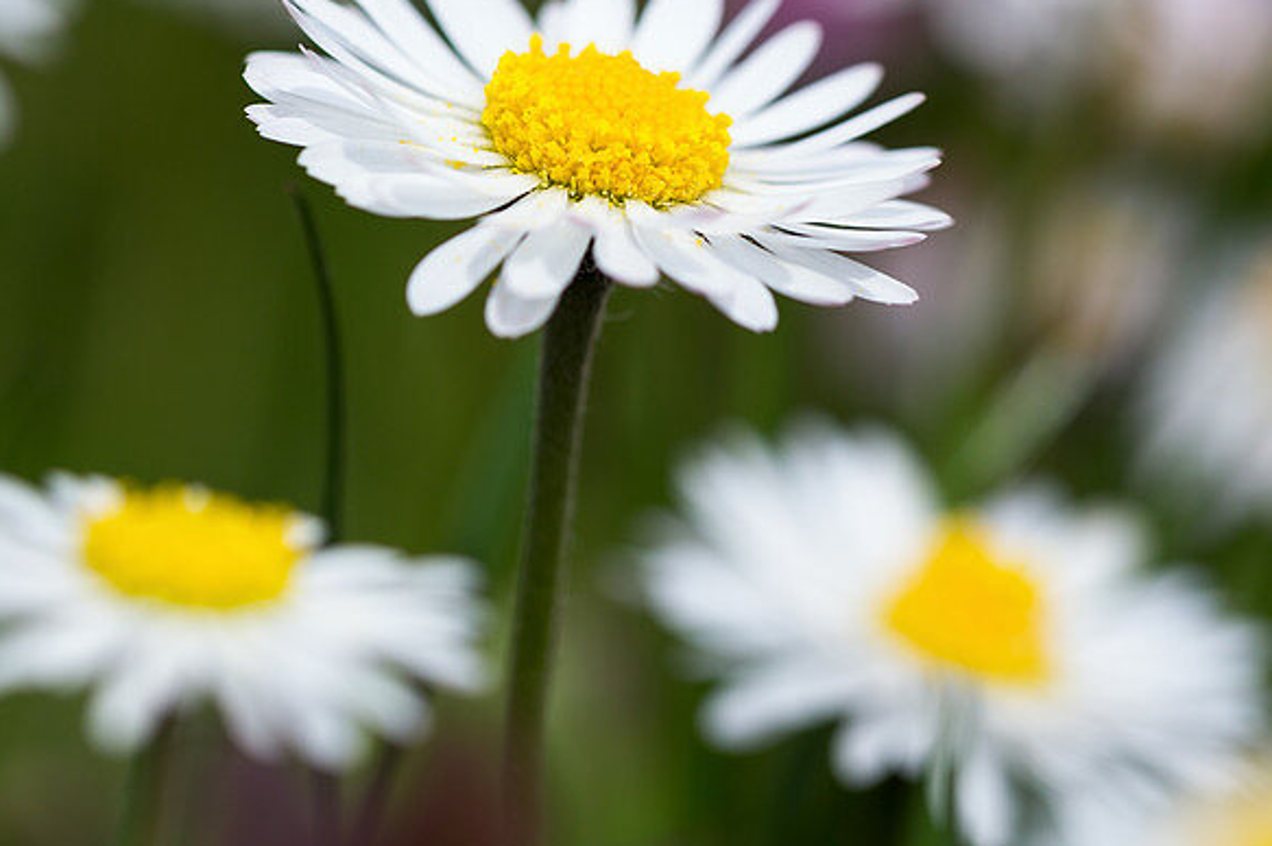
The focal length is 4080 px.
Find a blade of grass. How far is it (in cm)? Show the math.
Location: (332, 373)
Edge pixels: (297, 186), (341, 535)
Size in pixels = sqrt((341 - 297)^2 + (535 - 186)^2) = 352 px
Real size ≈ 1.1 cm
Distance from the camera = focal length * real size / size in pixels = 4080 * 1.1 / 352 = 12.8 cm
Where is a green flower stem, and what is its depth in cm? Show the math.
Location: (550, 524)
Edge pixels: (516, 799), (588, 260)
Size in pixels = sqrt((588 - 516)^2 + (799 - 260)^2) = 544 px
Real size ≈ 1.6 cm
Distance from the camera = focal length * real size / size in pixels = 4080 * 1.6 / 544 = 12.0 cm
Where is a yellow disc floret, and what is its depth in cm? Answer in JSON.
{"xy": [605, 127], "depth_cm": 12.5}
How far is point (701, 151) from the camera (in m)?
0.126
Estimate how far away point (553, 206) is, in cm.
12.3
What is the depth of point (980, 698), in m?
0.143
